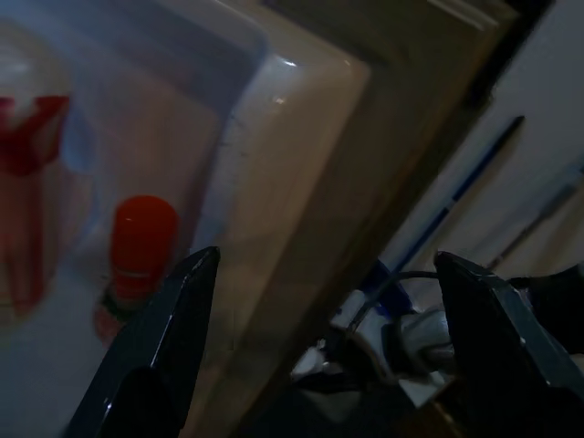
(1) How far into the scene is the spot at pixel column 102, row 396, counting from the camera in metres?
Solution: 0.06
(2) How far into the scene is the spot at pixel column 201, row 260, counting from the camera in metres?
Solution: 0.09
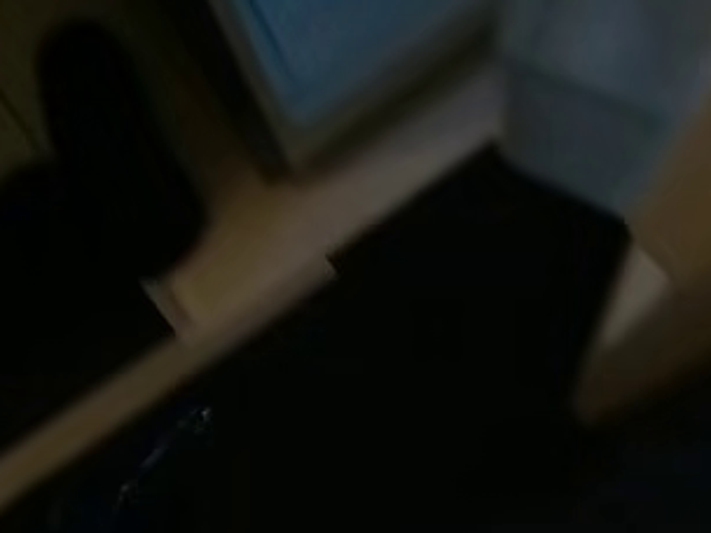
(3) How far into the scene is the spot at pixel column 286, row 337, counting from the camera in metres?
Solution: 0.67
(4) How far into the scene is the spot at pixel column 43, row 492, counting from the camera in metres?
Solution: 0.65
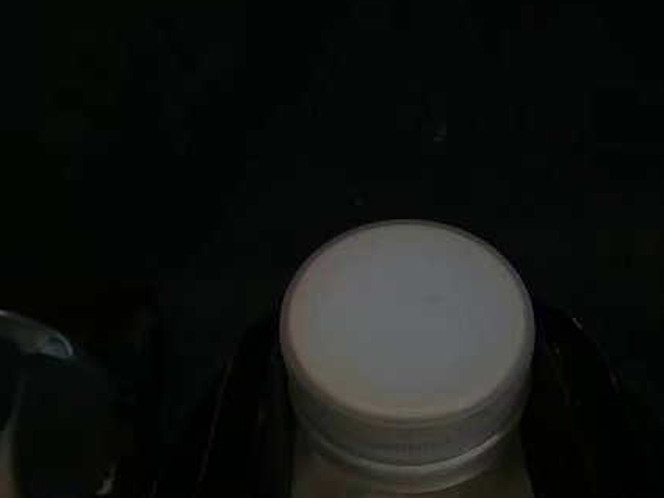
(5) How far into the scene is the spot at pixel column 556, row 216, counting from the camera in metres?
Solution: 0.62
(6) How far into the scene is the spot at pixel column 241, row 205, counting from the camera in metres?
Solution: 0.60
